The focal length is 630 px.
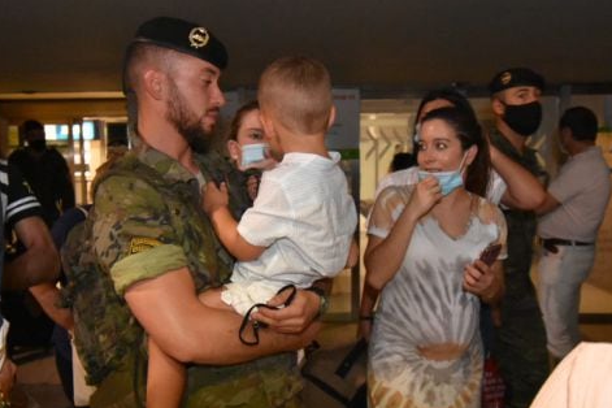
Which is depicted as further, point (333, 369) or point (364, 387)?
point (333, 369)

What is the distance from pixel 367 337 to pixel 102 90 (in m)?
4.58

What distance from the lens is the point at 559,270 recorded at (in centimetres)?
448

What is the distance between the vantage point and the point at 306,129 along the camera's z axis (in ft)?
5.76

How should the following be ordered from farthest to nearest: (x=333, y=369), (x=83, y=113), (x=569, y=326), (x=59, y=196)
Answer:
(x=83, y=113), (x=59, y=196), (x=569, y=326), (x=333, y=369)

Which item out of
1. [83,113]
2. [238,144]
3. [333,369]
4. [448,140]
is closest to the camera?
[448,140]

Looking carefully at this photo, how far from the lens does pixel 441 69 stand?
16.7ft

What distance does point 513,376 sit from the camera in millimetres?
3214

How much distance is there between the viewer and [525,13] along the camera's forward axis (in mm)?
3524

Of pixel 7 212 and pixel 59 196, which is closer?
pixel 7 212

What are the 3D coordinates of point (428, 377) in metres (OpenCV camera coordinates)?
(0.41, 0.59, 2.14)

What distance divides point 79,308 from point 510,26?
2998 millimetres

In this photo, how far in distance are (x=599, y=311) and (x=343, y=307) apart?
8.36 ft

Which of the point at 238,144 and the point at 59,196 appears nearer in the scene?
the point at 238,144

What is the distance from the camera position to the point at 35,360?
5.42 meters

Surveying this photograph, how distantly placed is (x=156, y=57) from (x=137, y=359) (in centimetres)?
81

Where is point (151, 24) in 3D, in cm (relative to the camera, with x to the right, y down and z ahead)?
(-43, -50, 174)

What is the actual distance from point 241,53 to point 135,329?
2992 mm

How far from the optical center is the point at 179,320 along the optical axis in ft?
4.62

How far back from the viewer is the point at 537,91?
312 centimetres

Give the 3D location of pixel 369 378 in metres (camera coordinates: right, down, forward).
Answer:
(0.23, 0.63, 2.27)

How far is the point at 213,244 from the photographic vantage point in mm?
1712

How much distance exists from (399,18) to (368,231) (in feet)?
5.50
